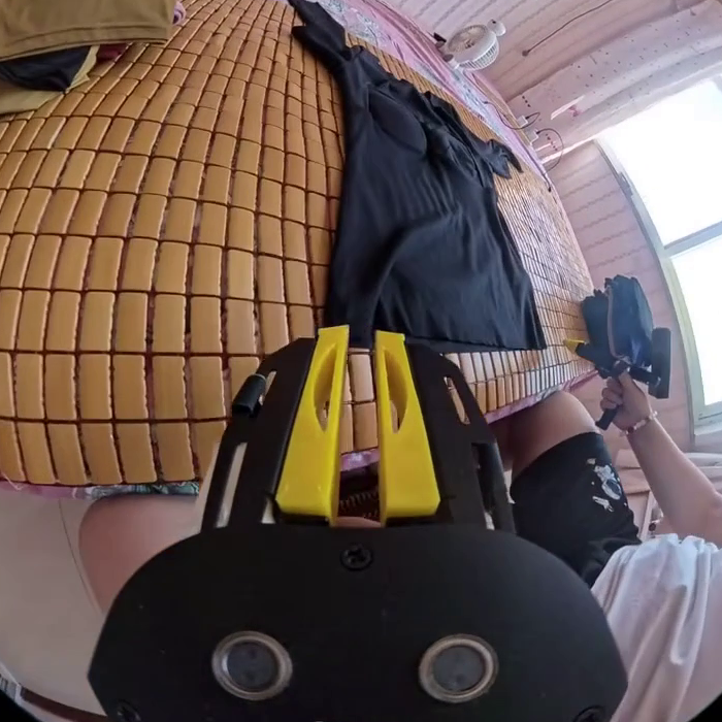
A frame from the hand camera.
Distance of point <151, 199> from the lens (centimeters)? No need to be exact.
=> I'd estimate 18 centimeters.
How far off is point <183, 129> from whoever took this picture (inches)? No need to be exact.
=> Roughly 8 inches from the viewpoint.
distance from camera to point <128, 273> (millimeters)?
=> I'd estimate 170 millimeters.
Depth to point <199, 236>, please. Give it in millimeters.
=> Close to 206 millimeters.
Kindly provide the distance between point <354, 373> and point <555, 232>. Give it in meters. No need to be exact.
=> I get 1.10 meters.
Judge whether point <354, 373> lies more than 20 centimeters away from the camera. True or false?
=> true
